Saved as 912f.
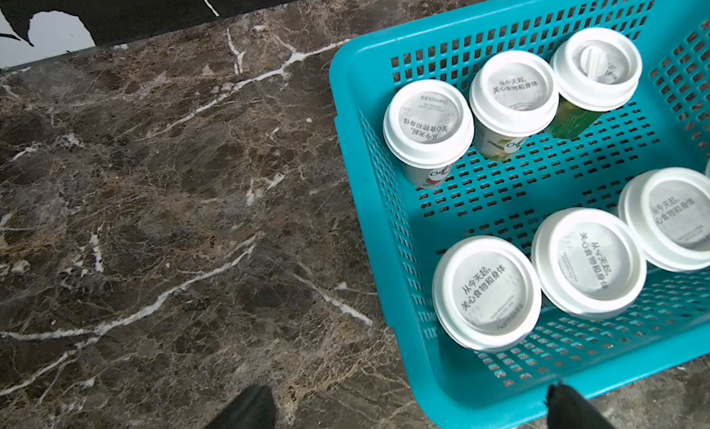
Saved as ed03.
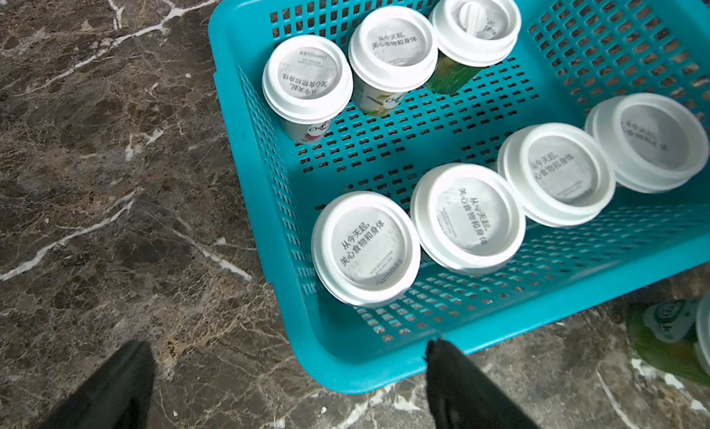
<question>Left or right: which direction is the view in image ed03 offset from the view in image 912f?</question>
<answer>right</answer>
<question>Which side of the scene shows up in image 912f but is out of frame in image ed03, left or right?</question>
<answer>left</answer>
